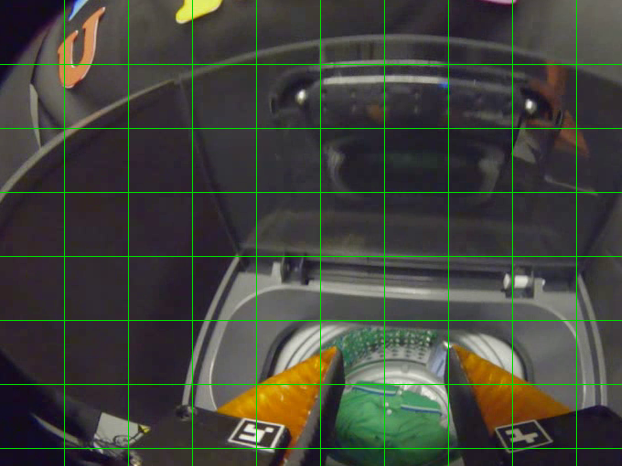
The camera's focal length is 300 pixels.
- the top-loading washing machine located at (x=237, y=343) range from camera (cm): 26.1
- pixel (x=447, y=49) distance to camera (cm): 14.4
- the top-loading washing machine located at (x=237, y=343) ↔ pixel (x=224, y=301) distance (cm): 5.8
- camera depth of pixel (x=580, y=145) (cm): 14.5
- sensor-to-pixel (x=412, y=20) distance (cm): 36.2
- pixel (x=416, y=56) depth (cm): 15.5
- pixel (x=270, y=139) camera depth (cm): 23.4
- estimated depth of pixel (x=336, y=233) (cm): 28.3
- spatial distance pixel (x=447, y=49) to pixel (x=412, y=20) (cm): 36.8
